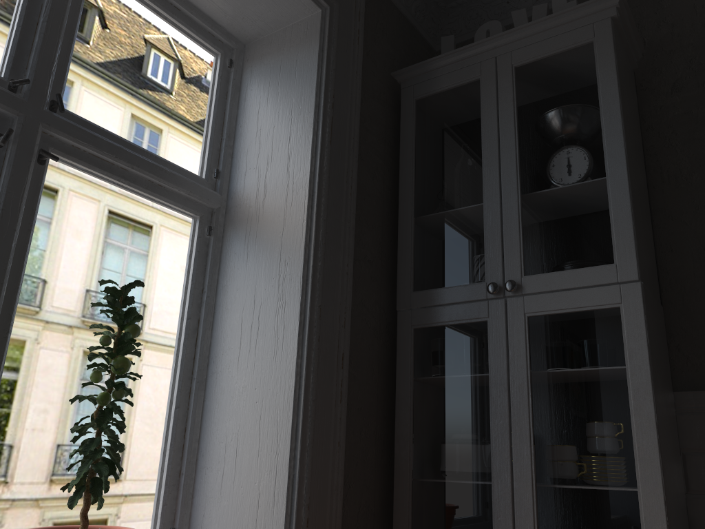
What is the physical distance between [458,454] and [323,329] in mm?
569

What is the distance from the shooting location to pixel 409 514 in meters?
1.90

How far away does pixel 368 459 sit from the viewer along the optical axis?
6.45ft

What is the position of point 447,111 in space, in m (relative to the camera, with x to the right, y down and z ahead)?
(0.25, -0.57, 2.27)

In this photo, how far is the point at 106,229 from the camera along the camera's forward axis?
573 centimetres

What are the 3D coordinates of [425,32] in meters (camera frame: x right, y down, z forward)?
(0.22, -1.07, 2.82)

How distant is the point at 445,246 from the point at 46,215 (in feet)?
14.6

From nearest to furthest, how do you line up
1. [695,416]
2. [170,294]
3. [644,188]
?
[695,416] → [644,188] → [170,294]

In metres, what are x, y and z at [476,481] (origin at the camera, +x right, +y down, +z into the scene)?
(0.29, 0.65, 1.82)

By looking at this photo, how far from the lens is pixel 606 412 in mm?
1673

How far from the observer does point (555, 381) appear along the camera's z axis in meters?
1.77

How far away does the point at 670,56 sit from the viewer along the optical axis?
2.26 metres

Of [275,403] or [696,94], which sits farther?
[696,94]

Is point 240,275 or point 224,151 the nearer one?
point 240,275

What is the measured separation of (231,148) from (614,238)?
4.32ft

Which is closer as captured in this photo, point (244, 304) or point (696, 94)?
point (244, 304)

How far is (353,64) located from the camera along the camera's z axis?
2194mm

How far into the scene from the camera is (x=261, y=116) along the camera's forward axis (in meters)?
2.13

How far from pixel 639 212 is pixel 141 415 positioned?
17.0ft

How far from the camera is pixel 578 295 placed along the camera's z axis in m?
1.79

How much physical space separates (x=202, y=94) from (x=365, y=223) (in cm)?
556

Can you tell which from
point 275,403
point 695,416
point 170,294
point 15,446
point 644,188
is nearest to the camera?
point 275,403

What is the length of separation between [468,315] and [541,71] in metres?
0.88
